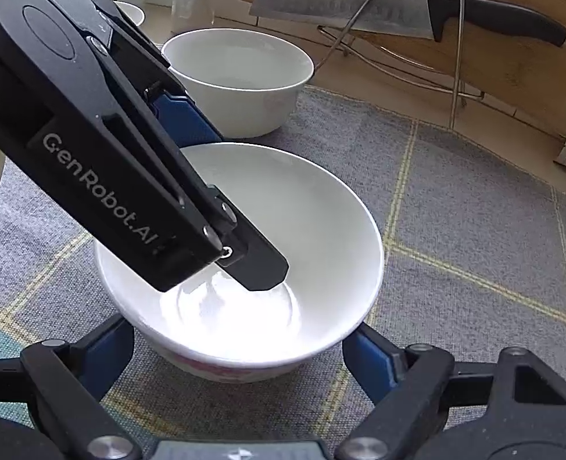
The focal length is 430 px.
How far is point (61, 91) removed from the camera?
0.071m

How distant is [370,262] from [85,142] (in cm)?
10.4

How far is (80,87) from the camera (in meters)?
0.080

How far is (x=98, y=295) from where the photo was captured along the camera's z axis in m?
0.197

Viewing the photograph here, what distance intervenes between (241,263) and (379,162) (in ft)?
0.676

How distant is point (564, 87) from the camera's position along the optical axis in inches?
12.26

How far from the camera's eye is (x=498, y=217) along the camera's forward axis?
30.0cm

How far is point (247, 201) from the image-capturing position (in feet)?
0.600

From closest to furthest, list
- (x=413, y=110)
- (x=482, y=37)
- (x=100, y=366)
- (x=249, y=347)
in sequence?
1. (x=100, y=366)
2. (x=249, y=347)
3. (x=482, y=37)
4. (x=413, y=110)

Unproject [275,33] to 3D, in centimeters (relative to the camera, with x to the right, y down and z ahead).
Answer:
(-0.6, -23.2, 47.6)

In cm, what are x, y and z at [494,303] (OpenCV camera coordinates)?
(13.0, 4.5, 23.9)

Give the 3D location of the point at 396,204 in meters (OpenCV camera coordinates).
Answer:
(0.077, -0.017, 0.287)

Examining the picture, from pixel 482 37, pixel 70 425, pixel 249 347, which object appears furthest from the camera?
pixel 482 37

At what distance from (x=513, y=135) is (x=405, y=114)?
0.446 feet

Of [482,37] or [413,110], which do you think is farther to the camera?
[413,110]

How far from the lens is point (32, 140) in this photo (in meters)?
0.073

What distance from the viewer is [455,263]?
25.7 cm

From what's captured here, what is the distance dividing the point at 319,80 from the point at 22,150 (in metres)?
0.359

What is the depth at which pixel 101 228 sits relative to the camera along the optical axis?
0.089 meters

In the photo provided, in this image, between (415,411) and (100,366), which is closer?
(415,411)

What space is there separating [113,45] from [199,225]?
0.304 ft

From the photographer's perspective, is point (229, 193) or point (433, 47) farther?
point (433, 47)

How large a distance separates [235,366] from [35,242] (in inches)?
6.21
